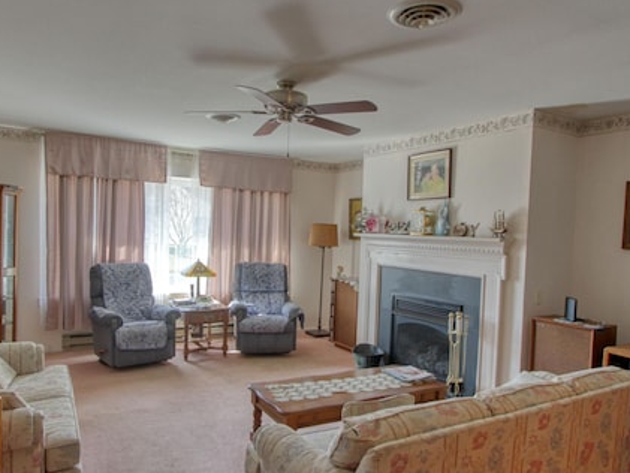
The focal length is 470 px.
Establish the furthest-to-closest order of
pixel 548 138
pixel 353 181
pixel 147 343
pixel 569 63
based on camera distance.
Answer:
pixel 353 181
pixel 147 343
pixel 548 138
pixel 569 63

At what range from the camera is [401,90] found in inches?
128

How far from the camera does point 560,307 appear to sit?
399 centimetres

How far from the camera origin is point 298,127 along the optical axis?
455cm

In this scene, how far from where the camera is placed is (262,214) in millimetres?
6289

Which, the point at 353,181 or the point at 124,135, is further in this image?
the point at 353,181

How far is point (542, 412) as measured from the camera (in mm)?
1975

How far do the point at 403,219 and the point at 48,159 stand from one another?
3.79 metres

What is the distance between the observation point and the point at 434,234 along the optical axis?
4.49m

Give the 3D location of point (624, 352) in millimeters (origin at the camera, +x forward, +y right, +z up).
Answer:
(3110, 1959, -739)

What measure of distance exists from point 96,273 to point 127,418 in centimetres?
203

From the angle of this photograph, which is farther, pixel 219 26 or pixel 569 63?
pixel 569 63

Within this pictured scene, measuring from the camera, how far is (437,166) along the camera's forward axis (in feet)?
14.9

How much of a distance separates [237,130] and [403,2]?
297 cm

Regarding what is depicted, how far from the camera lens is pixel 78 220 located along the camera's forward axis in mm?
5101

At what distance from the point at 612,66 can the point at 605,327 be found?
1.80 metres

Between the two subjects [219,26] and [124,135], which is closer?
[219,26]

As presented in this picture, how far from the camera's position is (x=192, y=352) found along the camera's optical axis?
5.30 m

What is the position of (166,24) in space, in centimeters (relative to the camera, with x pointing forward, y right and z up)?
(222, -71, 101)

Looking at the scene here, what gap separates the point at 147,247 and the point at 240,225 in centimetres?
121

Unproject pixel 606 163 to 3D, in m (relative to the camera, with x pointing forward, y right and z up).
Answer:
(3.87, 2.29, 0.57)

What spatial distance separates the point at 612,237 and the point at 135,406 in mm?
3987

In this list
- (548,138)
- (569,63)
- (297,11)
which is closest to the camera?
(297,11)
